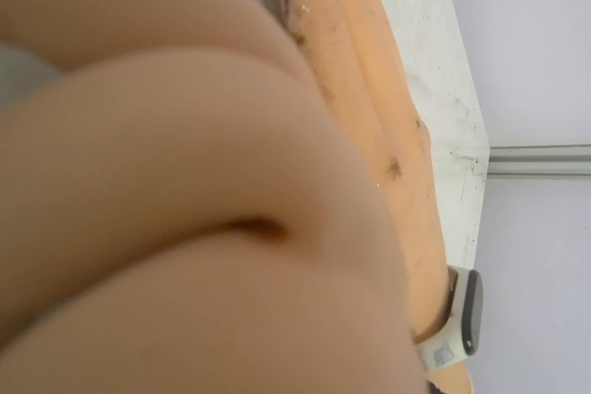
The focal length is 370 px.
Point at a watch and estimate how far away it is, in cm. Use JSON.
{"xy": [449, 345], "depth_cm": 15.7}
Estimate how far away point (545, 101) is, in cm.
41.0
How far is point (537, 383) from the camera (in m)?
0.43
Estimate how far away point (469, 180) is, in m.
0.38
